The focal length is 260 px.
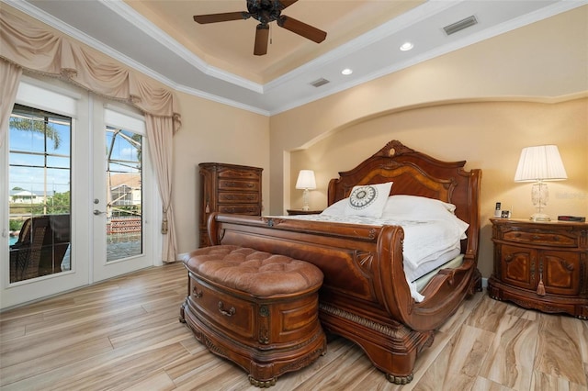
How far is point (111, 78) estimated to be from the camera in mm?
3109

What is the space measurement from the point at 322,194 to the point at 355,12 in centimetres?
277

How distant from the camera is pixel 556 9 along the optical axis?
2.47m

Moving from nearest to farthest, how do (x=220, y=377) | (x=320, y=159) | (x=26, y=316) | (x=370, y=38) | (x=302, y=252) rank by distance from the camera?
(x=220, y=377) < (x=302, y=252) < (x=26, y=316) < (x=370, y=38) < (x=320, y=159)

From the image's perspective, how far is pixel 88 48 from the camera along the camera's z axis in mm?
3002

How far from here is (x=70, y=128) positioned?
295 centimetres

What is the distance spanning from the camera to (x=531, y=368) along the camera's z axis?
1.58 m

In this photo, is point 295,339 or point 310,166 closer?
point 295,339

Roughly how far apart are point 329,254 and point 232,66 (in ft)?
12.4

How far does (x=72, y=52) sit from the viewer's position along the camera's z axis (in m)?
2.71

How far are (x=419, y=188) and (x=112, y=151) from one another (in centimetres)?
412

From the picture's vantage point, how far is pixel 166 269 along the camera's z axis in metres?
3.76

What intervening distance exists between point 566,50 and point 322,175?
3.28m

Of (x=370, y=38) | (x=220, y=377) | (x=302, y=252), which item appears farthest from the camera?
(x=370, y=38)

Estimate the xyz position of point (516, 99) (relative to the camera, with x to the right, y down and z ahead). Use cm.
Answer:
(243, -105, 279)

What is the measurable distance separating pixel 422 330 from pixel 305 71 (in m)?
3.52

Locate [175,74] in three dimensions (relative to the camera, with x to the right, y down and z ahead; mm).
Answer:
(-1776, -1817, 3850)

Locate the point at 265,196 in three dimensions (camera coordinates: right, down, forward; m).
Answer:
(-0.60, 0.03, 5.48)

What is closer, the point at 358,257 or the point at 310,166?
the point at 358,257

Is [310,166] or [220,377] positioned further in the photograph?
[310,166]

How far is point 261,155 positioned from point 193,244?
7.32 feet

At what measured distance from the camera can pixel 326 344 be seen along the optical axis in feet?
5.84

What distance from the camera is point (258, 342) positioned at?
4.92ft
